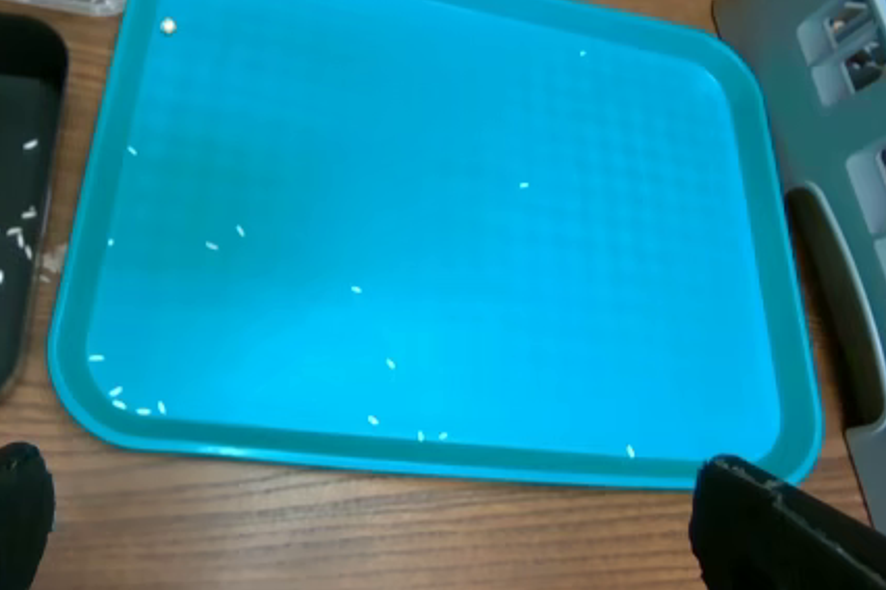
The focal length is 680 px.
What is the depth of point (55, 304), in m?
0.313
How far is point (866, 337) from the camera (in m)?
0.391
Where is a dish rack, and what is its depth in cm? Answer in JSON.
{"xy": [832, 11], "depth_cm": 41.3}
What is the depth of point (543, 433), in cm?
35.0
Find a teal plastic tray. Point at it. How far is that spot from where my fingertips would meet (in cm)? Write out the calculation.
Where the fingertips would meet: at (368, 482), depth ≈ 9.5 cm
Teal plastic tray: at (429, 260), depth ≈ 36.6 cm
Ahead = object depth − fingertip depth = 36.6 − 9.5 = 27.1 cm
Right of the fingertips ≈ 3.0 cm
Down from the fingertips ≈ -2.4 cm
Straight-line distance = √(ahead² + right² + down²) = √(27.1² + 3.0² + (-2.4)²) = 27.4 cm
